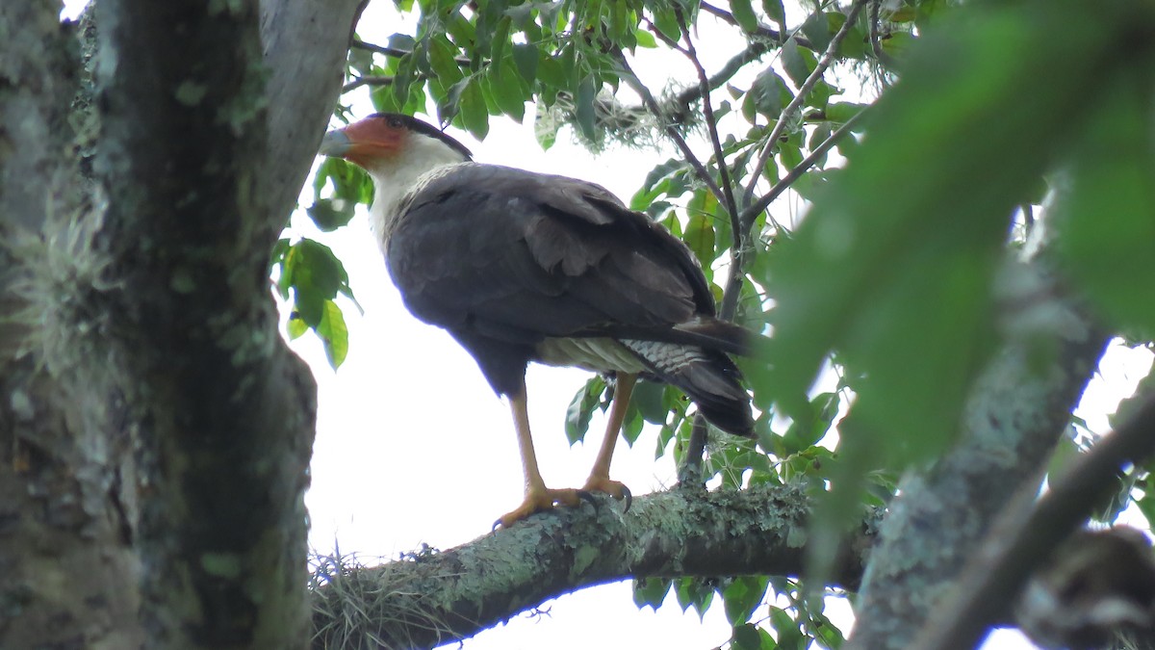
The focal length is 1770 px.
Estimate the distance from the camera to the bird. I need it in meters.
I'd say 1.84 m.

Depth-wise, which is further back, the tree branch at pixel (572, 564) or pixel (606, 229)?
pixel (606, 229)

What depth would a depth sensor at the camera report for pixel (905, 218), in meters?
0.73 m, roughly.

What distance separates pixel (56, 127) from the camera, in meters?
The depth is 1.13 m.

